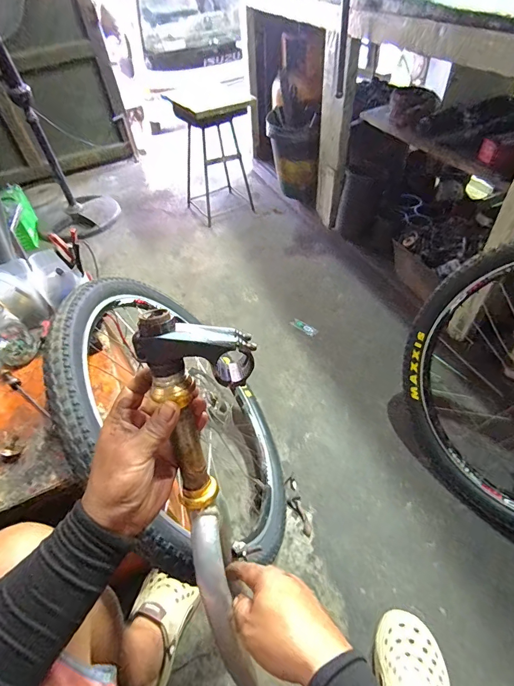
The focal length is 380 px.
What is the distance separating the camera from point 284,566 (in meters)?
0.87

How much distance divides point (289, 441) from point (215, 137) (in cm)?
146.9

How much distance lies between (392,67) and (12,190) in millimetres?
1993

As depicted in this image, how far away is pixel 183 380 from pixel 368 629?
73.4 centimetres

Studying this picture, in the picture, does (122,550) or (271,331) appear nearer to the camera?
(122,550)

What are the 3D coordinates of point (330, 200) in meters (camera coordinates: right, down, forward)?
(0.297, -0.573, 1.534)

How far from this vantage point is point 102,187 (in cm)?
229.3

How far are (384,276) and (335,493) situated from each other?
0.83 meters

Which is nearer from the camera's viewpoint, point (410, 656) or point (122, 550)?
point (122, 550)

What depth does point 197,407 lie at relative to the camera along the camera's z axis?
398 millimetres

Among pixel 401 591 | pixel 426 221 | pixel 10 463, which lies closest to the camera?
pixel 10 463

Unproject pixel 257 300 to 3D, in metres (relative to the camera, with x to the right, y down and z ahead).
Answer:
(0.003, -0.162, 1.461)

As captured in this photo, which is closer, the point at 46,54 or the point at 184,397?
the point at 184,397

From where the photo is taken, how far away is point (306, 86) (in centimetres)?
164.9

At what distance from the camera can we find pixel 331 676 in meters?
0.31

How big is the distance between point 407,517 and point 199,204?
65.04 inches

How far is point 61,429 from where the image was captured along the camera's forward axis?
19.84 inches

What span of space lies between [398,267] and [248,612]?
1.14 metres

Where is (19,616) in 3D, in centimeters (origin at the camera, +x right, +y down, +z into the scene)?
(-19.9, 22.9, 32.0)

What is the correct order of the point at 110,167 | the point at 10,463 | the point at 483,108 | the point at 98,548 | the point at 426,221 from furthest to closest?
1. the point at 110,167
2. the point at 426,221
3. the point at 483,108
4. the point at 10,463
5. the point at 98,548

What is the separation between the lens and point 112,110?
92.22 inches

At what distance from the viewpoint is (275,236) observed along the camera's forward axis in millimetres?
1752

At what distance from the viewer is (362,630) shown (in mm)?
770
